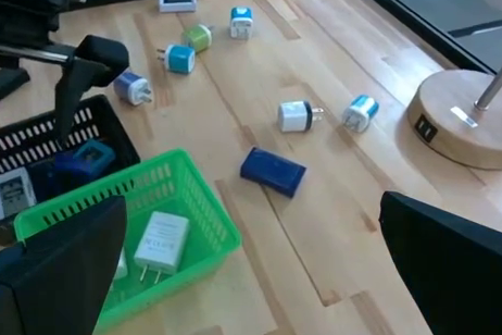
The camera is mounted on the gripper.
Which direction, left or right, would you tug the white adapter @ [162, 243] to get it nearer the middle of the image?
right
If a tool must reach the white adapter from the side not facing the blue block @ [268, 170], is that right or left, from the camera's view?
left
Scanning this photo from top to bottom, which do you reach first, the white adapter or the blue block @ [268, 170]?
the blue block
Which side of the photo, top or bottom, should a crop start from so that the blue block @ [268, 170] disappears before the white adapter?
top
